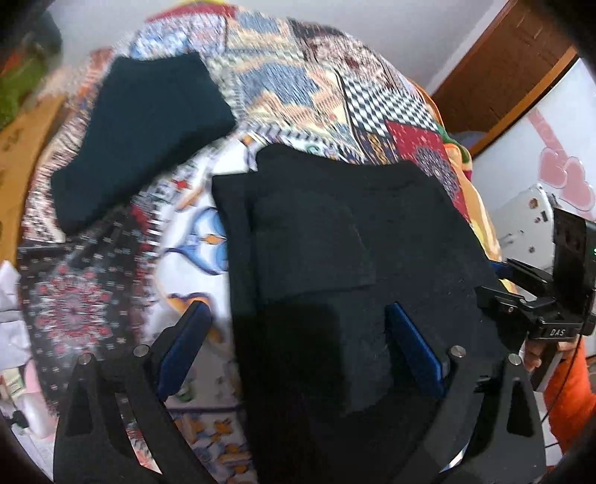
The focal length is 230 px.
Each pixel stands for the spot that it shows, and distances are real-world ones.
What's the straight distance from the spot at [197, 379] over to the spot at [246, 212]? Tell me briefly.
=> approx 104mm
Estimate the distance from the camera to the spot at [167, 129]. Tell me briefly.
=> The spot at [167, 129] sits about 197mm away.
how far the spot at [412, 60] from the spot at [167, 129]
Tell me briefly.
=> Approximately 2168mm.
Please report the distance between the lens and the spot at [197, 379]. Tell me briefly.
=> Approximately 98mm.
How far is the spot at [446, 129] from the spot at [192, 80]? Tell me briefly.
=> Somewhere around 2282mm.
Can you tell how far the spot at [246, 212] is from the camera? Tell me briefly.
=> It's 138mm away.
